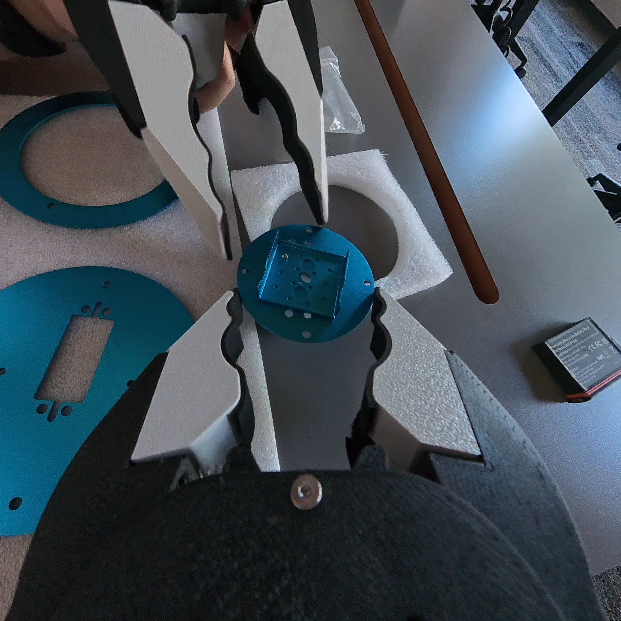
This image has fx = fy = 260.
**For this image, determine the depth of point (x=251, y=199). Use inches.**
6.7 inches

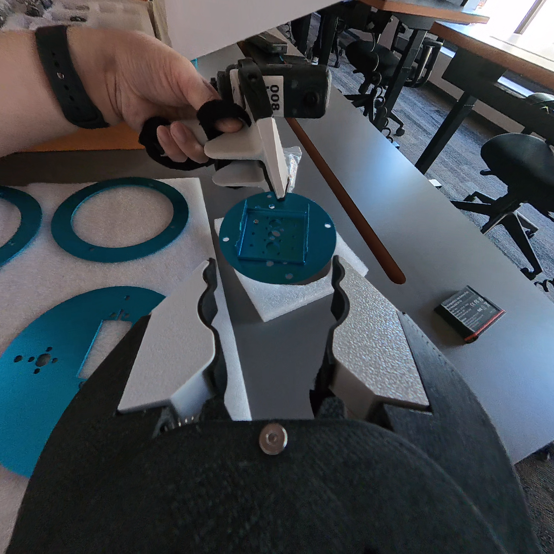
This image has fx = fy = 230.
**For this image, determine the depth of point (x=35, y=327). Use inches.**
6.5 inches

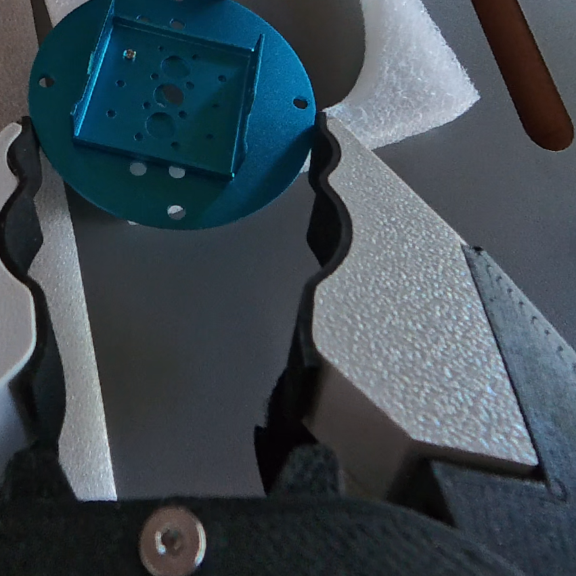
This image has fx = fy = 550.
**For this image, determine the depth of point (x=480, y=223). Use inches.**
7.4 inches

